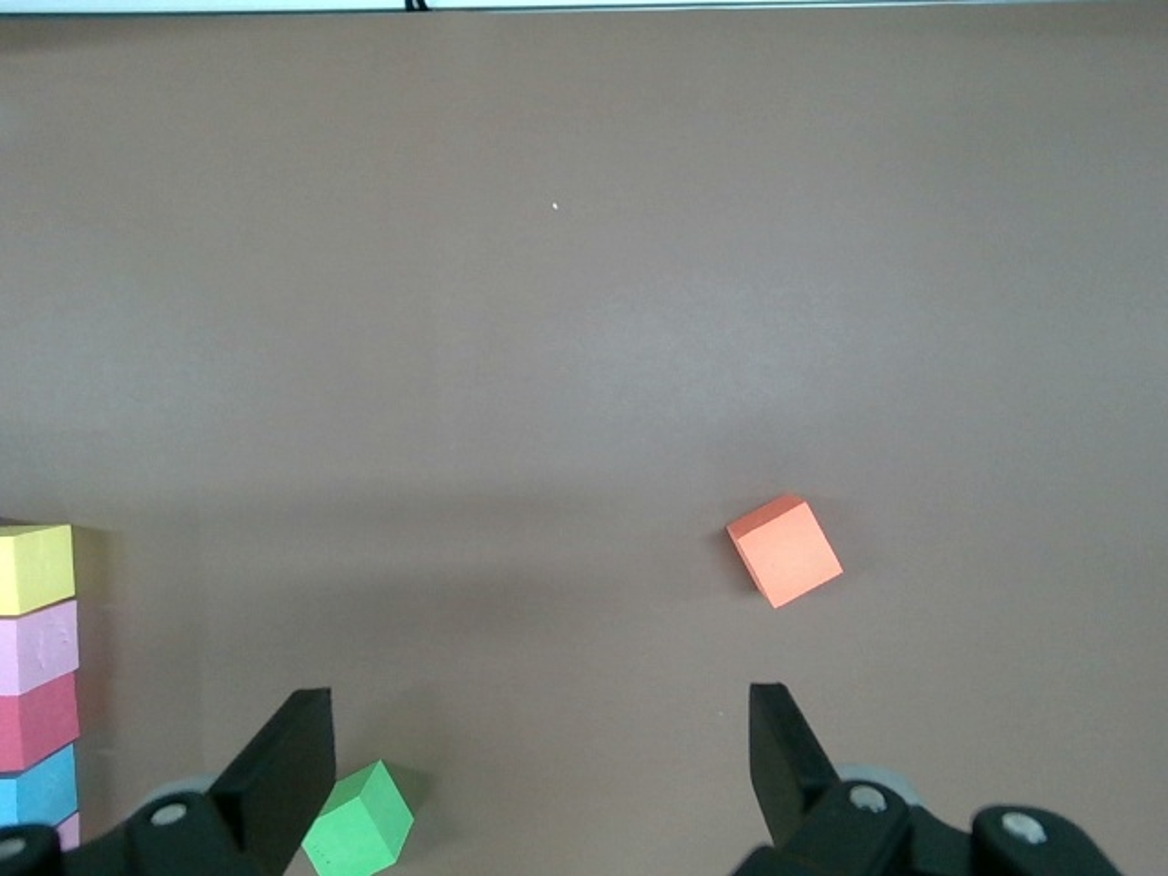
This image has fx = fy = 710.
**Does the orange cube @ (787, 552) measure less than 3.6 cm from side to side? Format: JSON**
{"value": false}

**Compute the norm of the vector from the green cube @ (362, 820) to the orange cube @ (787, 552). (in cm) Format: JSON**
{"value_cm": 39.3}

